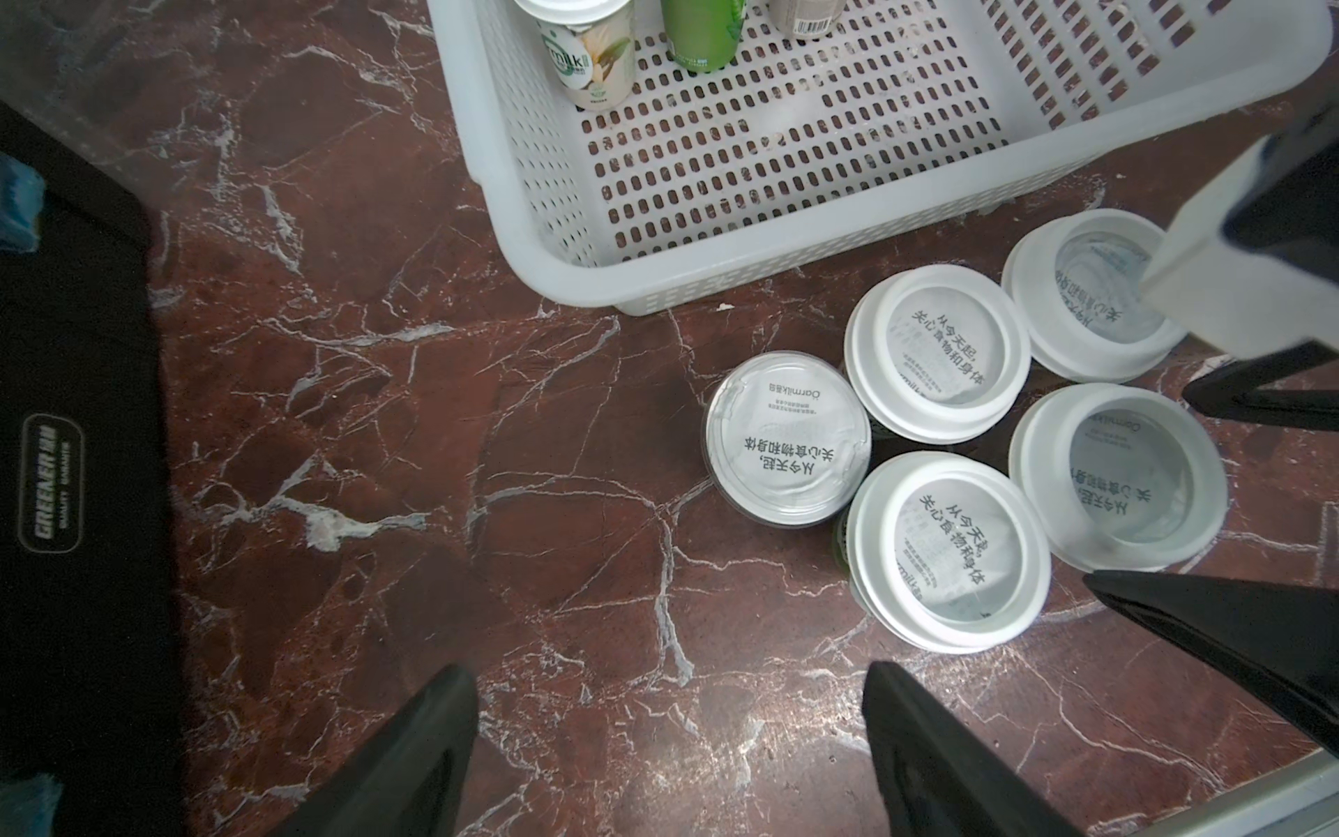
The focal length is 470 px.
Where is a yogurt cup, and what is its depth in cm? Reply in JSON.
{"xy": [783, 425], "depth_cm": 20.8}
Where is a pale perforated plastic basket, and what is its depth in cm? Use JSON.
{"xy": [858, 134], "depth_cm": 29.9}
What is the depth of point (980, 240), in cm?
28.8
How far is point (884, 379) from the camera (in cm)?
18.9
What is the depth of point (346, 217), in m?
0.30
